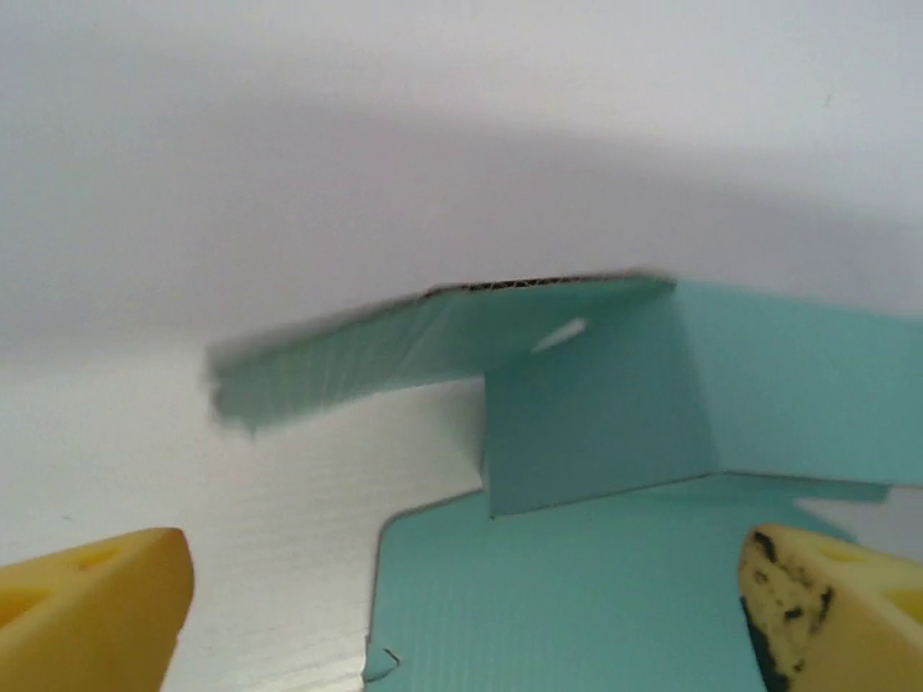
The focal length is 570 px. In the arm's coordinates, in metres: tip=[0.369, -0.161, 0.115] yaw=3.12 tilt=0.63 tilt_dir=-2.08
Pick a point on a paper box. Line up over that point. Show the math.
Paper box: pixel (577, 606)
Spot straight below the gripper: (368, 474)
Offset right in the image ~ 0.078 m
Offset up in the image ~ -0.052 m
Image right, in the arm's axes = (cos(yaw), sin(yaw)) = (cos(3.12), sin(3.12)) = (-1.000, 0.022)
Image up, in the arm's axes = (-sin(yaw), cos(yaw)) = (-0.022, -1.000)
Move = offset right * image right + offset up * image up = 0.078 * (-1.000, 0.022) + (-0.052) * (-0.022, -1.000) = (-0.077, 0.054) m
Target = tip + move = (0.369, -0.161) + (-0.077, 0.054) = (0.292, -0.107) m
Distance to move = sqrt((-0.077)**2 + 0.054**2) = 0.094 m
Already lined up (within 0.02 m)? 0.094 >= 0.02, so no
